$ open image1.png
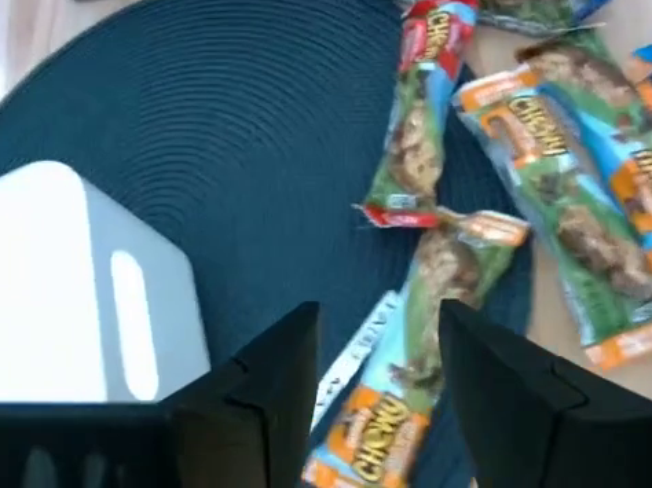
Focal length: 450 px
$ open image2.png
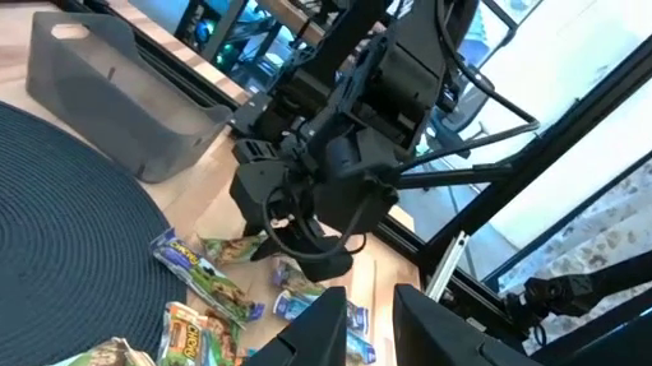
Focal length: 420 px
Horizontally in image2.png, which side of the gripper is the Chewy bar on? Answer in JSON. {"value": "left"}
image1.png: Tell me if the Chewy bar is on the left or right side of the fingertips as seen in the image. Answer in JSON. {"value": "right"}
